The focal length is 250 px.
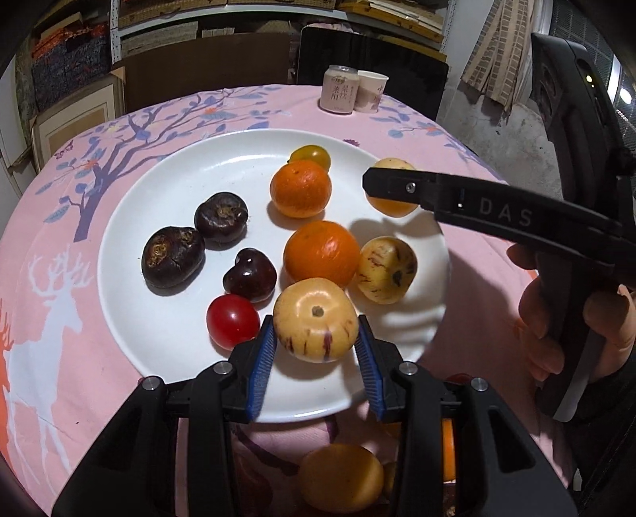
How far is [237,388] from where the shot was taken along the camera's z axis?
0.234 feet

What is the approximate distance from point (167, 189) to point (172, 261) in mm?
94

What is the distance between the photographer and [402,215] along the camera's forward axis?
0.508ft

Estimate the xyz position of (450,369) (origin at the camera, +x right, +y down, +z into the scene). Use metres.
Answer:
(0.095, 0.074, 0.139)

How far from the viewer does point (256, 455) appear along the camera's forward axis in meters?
0.100

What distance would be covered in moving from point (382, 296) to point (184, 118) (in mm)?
418

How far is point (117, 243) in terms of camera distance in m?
0.133

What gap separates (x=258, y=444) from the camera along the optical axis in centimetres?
10.4

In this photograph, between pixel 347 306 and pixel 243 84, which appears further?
pixel 243 84

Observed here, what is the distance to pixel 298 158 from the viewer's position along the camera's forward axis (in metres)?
0.201

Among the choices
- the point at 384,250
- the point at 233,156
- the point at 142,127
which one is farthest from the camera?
the point at 142,127

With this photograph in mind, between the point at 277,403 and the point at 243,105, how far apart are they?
44.8cm

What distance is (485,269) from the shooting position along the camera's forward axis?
0.198m

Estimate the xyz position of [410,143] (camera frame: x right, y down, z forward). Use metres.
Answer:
(0.157, -0.196, 0.347)

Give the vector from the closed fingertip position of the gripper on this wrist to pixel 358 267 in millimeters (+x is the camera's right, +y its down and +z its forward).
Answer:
(26, -32, 12)

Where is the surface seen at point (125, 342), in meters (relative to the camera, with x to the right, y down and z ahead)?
(-0.097, 0.041, 0.092)

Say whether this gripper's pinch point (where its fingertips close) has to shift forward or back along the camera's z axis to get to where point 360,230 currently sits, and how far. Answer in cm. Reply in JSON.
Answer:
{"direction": "forward", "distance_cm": 6.9}

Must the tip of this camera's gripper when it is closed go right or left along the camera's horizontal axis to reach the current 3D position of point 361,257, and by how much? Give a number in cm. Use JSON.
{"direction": "right", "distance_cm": 2.8}

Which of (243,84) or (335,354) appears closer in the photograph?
(335,354)

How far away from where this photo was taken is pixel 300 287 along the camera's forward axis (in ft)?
0.367

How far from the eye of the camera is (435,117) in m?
1.358

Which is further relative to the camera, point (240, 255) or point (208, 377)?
point (240, 255)

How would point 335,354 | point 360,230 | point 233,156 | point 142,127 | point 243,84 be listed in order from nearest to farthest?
point 335,354, point 360,230, point 233,156, point 142,127, point 243,84

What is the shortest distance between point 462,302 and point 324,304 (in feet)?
0.448

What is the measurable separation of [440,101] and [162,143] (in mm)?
1776

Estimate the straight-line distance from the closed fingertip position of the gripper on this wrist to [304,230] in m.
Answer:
0.054
